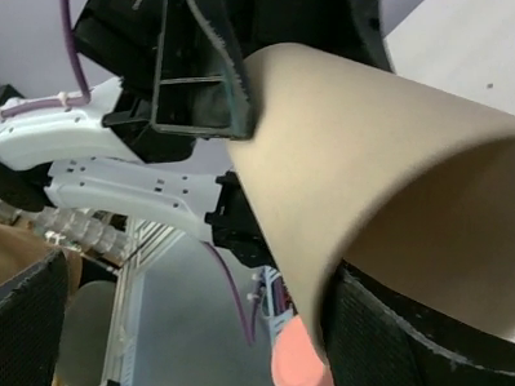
lateral delta fingertips to the beige cup seen at (454, 199)
Use centimetres. A rough figure will do. Spell it out.
Right: nine centimetres
How far must I push the gripper forward so the fingertips line up with the beige cup seen at (454, 199), in centimetres? A rough figure will do. Spell it out.
Three centimetres
